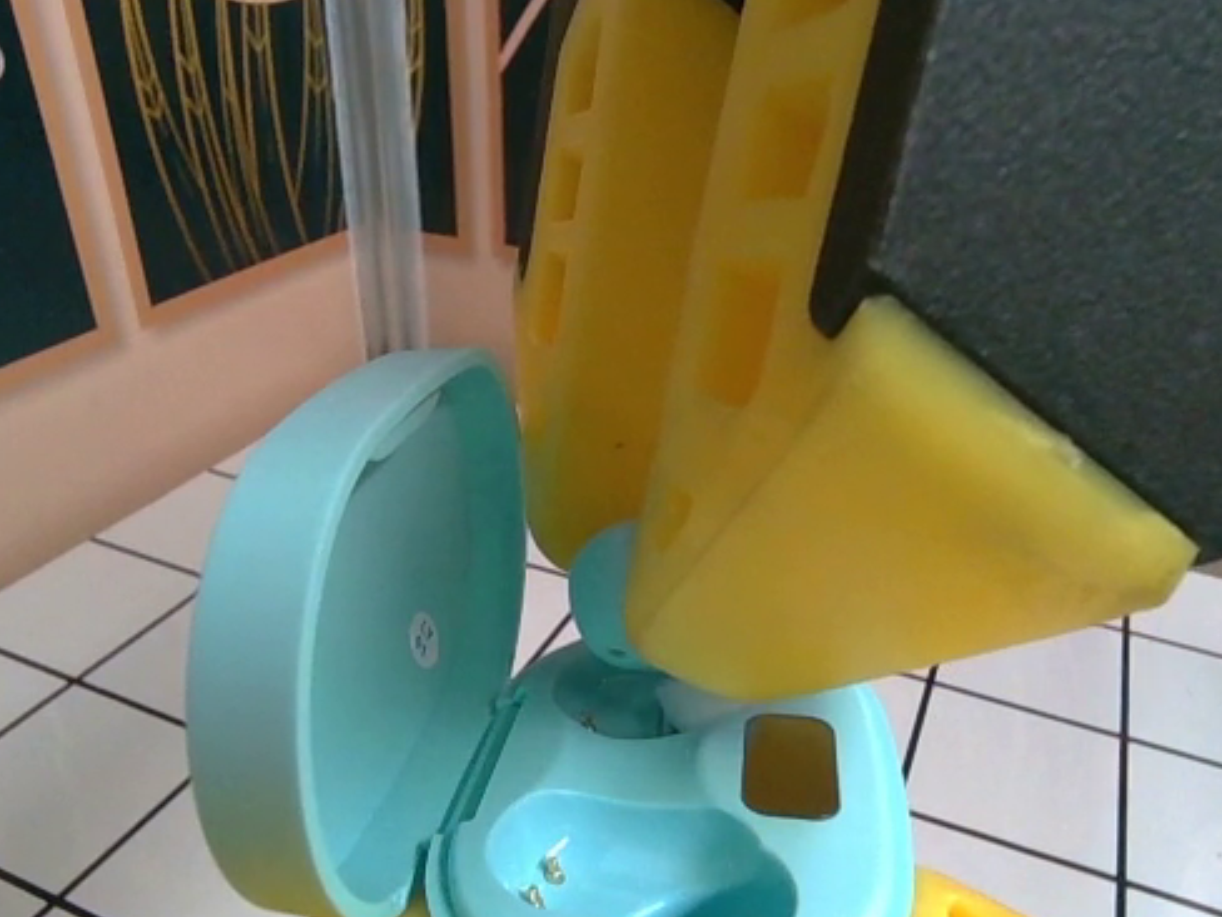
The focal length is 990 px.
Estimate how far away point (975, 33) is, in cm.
4.9
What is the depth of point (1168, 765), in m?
0.49
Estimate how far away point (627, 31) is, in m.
0.09
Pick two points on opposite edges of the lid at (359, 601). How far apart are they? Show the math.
Physical span ≈ 4.4 cm
Endpoints: (300, 914), (407, 353)
Span in the image = √((407 - 300)² + (914 - 353)²) = 571 px
